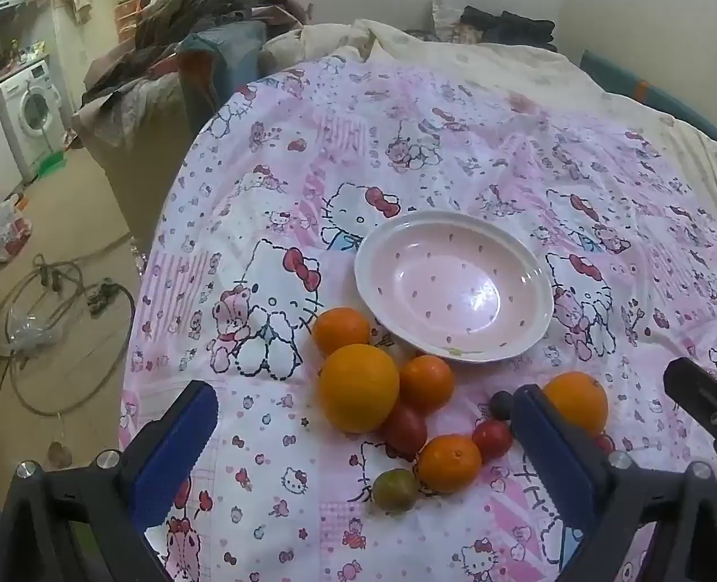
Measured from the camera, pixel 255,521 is 6.9 in away.
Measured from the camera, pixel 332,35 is 31.2 in away.
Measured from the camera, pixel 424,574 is 6.3 in away.
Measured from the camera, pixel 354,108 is 23.1 in away.
